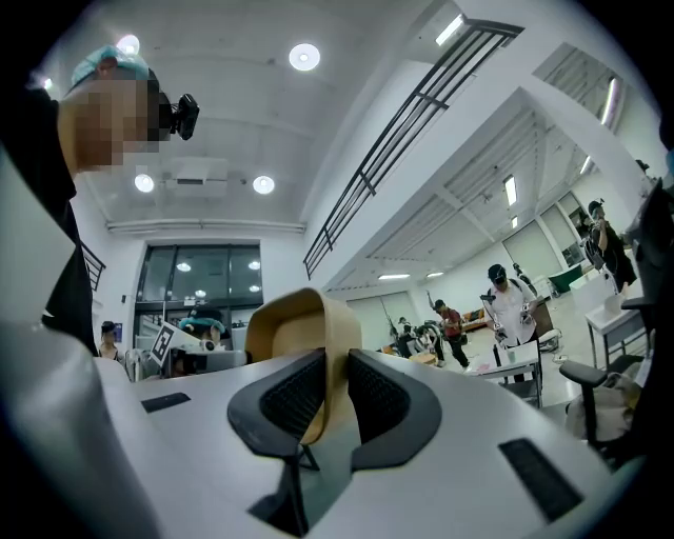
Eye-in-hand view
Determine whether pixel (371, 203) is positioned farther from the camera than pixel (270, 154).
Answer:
No
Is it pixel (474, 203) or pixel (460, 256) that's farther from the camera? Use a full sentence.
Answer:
Between pixel (460, 256) and pixel (474, 203), the one that lies farther from the camera is pixel (460, 256).
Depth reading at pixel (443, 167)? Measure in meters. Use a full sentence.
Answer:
In this image, the depth of pixel (443, 167) is roughly 1.25 m.
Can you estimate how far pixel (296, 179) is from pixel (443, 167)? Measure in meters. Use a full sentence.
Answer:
A straight line from pixel (443, 167) to pixel (296, 179) would be 4.13 m long.
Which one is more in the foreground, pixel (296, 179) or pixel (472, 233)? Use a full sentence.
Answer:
Of pixel (472, 233) and pixel (296, 179), the one nearer the lens is pixel (472, 233).
